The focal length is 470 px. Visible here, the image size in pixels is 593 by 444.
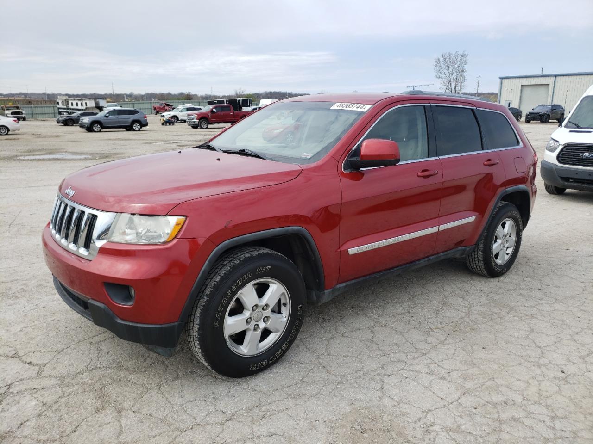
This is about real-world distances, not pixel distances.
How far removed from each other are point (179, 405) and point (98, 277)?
0.89 meters

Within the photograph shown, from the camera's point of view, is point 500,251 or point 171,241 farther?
point 500,251

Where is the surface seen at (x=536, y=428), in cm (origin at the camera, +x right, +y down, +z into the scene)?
(134, 115, 260)

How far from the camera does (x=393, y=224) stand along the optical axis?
12.0 feet

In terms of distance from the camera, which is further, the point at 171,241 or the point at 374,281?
the point at 374,281

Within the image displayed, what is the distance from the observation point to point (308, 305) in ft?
11.6

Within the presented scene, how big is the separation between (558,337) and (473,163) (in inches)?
63.9

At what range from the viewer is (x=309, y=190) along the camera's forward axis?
3113 mm

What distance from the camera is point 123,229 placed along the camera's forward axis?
2619 mm

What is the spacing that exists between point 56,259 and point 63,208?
1.31 feet

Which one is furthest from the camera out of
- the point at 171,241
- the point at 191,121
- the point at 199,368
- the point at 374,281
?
the point at 191,121

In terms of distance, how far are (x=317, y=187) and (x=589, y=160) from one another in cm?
706

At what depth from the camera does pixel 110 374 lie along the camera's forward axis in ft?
9.96

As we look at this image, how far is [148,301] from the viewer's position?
8.45 ft

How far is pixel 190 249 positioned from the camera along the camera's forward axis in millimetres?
2598

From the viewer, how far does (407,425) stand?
261 cm

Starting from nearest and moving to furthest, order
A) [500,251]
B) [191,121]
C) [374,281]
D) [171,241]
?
[171,241]
[374,281]
[500,251]
[191,121]

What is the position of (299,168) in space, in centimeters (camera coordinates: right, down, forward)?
(2, -37, 320)

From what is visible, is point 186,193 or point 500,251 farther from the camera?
point 500,251

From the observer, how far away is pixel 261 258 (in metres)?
2.87

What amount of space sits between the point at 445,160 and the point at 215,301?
2.41 metres

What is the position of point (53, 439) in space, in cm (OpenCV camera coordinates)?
(-128, 114, 245)

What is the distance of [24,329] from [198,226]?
1.97 meters
